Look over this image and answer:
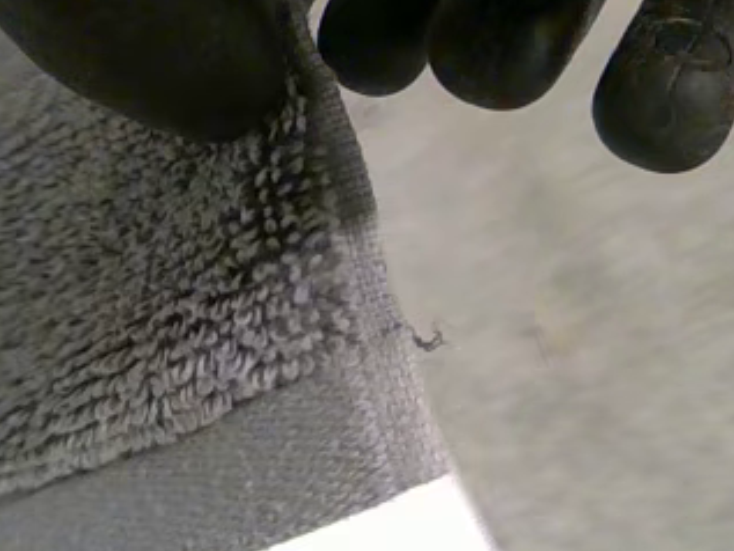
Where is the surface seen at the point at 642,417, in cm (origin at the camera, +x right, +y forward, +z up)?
(19.5, 65.7, -10.0)

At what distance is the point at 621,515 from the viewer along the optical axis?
677 millimetres

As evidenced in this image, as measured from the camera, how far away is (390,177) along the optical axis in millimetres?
688

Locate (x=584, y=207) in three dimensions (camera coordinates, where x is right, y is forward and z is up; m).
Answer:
(0.153, 0.638, 0.048)

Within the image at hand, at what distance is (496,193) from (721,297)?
0.554 ft

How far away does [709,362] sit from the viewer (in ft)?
2.068

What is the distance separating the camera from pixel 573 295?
65.6cm

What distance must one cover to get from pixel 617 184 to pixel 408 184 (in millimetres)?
153

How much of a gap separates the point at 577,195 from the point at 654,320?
0.101 meters

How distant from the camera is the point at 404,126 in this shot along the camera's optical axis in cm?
67.5

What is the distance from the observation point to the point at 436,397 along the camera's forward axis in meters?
0.716

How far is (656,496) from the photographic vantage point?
26.16 inches

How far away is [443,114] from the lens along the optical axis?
663 millimetres

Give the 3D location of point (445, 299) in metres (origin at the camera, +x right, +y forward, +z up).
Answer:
(0.059, 0.693, -0.017)

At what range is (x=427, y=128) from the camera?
670 millimetres
